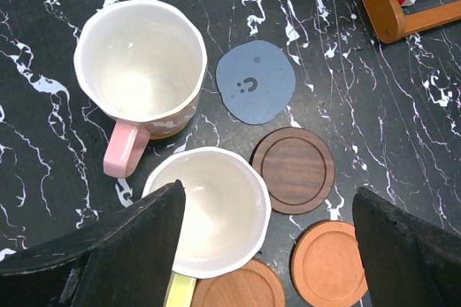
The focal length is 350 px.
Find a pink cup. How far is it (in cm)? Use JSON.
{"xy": [140, 68], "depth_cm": 26.9}
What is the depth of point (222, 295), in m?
0.324
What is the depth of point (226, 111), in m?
0.351
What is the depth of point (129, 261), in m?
0.094
